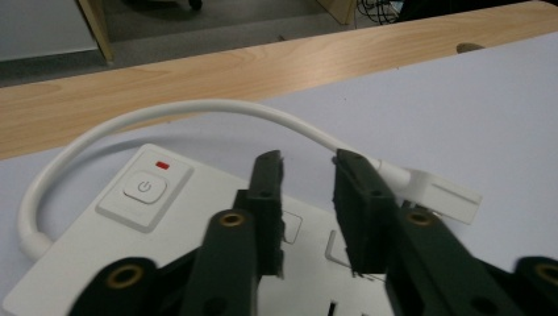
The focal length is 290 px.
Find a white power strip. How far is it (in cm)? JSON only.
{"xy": [144, 220], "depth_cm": 12.4}
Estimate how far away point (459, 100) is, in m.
0.24
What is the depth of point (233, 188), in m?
0.14
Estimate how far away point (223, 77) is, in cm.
26.1
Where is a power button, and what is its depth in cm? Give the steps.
Pixel: (146, 186)
Endpoints: (139, 201), (150, 174)
Size in the image = √((150 − 139)² + (201 − 174)²) = 29 px
Real size ≈ 1.4 cm
Distance = focal length × real size ÷ size in the image = 290 × 1.4 ÷ 29 = 14.0 cm
